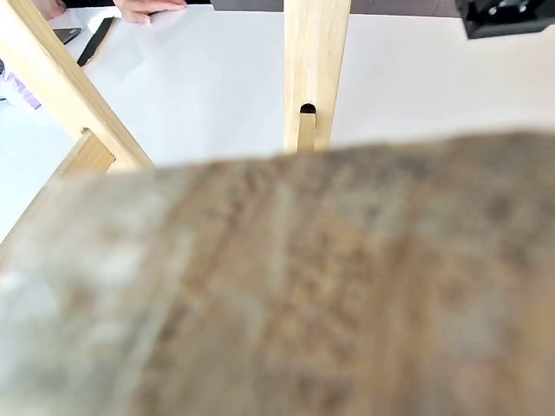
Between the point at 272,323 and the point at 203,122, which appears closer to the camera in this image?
the point at 272,323

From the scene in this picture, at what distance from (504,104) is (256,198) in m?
0.383

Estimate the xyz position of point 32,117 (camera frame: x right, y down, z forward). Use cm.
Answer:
(-44.4, -18.8, 45.4)

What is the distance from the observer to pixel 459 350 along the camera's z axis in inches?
2.22

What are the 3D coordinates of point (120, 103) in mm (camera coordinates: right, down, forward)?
(-277, -203, 439)

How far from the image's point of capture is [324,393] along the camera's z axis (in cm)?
7.0

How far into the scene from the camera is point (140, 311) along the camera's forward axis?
0.224ft

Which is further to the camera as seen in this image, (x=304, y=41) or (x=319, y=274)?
(x=304, y=41)

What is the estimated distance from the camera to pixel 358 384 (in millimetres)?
72

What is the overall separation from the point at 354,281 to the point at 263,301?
0.024m

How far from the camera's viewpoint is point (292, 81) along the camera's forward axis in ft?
0.342

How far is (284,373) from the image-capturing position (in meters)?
0.068

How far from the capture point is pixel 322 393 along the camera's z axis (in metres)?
0.070

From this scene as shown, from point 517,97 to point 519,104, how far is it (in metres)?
0.013

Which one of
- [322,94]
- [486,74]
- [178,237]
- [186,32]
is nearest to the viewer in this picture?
[178,237]

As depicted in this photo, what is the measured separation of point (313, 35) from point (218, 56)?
464mm

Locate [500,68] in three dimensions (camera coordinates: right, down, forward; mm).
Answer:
(285, -210, 349)

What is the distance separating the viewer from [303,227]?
80 mm

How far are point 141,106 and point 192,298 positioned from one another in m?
0.467

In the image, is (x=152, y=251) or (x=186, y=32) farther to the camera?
(x=186, y=32)

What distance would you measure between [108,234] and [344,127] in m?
0.313

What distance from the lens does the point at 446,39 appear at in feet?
1.287

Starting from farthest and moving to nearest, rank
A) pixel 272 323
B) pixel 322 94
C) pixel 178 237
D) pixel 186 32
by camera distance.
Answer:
pixel 186 32
pixel 322 94
pixel 178 237
pixel 272 323
